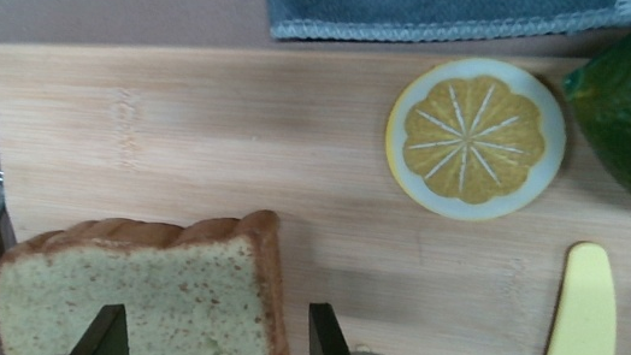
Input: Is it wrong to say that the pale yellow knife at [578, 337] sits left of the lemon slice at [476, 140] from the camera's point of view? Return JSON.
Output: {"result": "yes"}
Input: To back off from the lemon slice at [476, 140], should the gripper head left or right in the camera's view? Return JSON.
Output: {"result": "left"}
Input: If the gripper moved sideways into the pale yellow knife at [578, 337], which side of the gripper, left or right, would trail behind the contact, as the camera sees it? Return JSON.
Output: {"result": "left"}
